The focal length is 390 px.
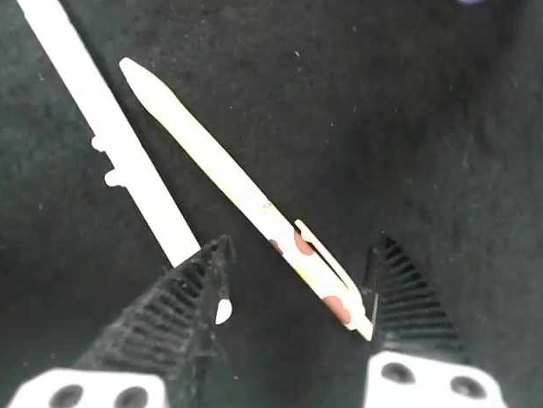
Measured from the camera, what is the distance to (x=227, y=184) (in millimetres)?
154

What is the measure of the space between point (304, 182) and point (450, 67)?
0.082m

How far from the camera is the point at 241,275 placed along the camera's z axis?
16.2cm

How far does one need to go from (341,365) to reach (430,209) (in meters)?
0.078

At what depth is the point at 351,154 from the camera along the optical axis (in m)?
0.167

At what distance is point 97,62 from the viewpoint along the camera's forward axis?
150 millimetres

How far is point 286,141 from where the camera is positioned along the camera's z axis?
0.535ft

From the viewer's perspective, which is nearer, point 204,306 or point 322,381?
point 204,306

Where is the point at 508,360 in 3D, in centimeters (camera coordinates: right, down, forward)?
(10.9, 7.2, 18.2)

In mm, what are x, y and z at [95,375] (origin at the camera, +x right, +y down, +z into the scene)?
(-34, 33, 76)

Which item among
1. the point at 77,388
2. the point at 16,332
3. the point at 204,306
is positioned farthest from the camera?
the point at 16,332

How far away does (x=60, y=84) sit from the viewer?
149 mm

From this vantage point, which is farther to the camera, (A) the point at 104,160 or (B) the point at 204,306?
(A) the point at 104,160

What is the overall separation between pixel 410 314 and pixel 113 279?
113 millimetres

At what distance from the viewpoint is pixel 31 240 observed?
0.492 feet

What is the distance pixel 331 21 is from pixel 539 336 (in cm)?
17.1

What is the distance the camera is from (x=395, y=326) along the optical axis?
0.091 metres

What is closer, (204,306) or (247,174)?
(204,306)

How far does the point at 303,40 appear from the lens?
0.162 meters

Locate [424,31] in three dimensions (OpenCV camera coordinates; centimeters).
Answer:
(6.6, -7.4, 16.9)

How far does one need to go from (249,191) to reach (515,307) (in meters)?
0.134

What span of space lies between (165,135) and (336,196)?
75 mm

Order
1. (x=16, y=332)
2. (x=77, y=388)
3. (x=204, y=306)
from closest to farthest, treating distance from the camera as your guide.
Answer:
1. (x=77, y=388)
2. (x=204, y=306)
3. (x=16, y=332)
